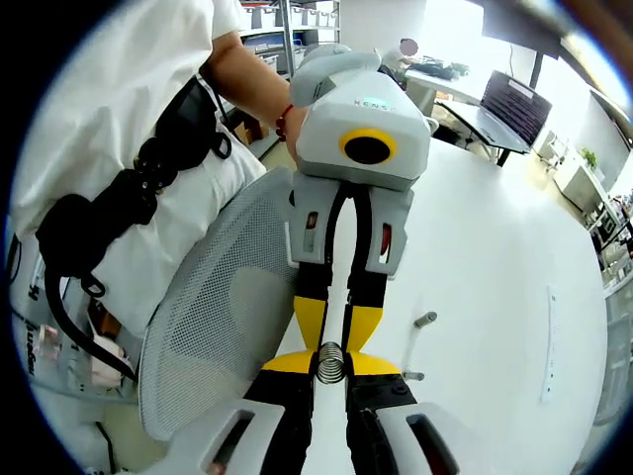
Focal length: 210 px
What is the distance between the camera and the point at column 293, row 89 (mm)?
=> 90 mm from the camera.
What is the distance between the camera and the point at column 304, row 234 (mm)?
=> 133 mm from the camera.
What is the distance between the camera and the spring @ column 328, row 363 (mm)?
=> 101 mm from the camera.
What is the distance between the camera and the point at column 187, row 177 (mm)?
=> 164 mm from the camera.
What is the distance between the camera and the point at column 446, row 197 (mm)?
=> 427 mm from the camera.
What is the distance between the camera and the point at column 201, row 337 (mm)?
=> 219 mm from the camera.
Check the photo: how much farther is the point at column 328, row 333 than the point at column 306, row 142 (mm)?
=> Around 200 mm deeper.
